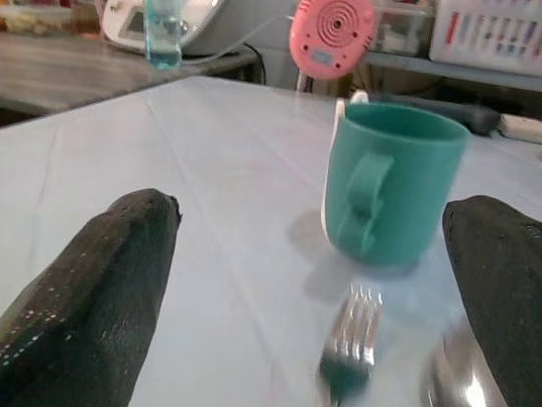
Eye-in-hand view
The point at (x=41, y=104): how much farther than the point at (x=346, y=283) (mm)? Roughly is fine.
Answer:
Approximately 279 mm.
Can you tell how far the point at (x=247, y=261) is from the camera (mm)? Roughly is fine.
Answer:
Somewhere near 256 mm.
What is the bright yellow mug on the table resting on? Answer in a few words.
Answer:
The mug is teal, on a white surface.
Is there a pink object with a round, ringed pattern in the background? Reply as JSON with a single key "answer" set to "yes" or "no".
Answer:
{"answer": "yes"}
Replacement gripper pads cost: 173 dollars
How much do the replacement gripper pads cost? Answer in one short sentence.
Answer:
The replacement gripper pads cost 173 dollars.
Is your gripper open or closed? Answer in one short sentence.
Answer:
My gripper is open.
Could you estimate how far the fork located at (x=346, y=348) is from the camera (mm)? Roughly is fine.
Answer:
That's 189 mm.
